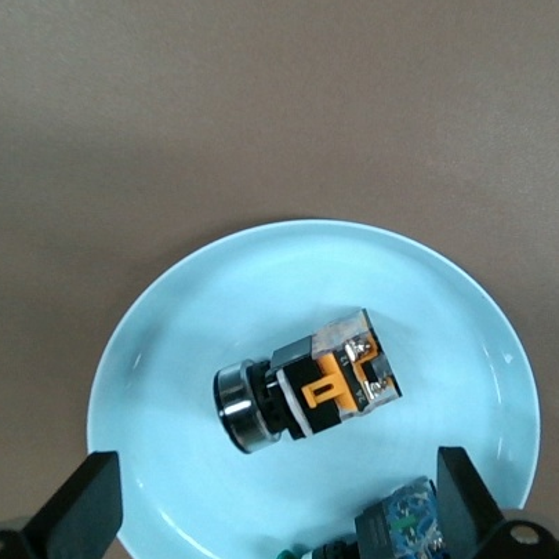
in-hand camera vertical offset from the gripper's centerline to the plate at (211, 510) ... down by 2.3 inches
fingertips to the plate along approach axis ... 2.9 inches
